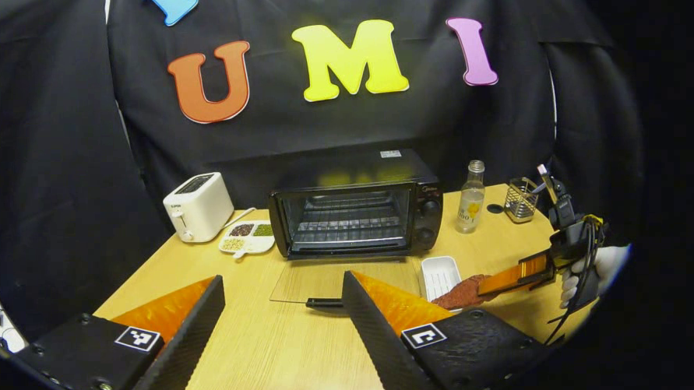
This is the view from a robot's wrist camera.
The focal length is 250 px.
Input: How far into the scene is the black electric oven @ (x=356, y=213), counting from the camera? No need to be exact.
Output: 62 cm
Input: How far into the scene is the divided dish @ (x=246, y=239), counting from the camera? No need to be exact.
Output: 61 cm
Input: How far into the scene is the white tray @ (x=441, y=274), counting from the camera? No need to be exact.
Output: 46 cm
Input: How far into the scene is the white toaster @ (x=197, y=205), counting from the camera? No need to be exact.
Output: 56 cm
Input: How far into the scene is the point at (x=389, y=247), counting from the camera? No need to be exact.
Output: 52 cm
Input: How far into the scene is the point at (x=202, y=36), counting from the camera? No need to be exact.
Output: 57 cm
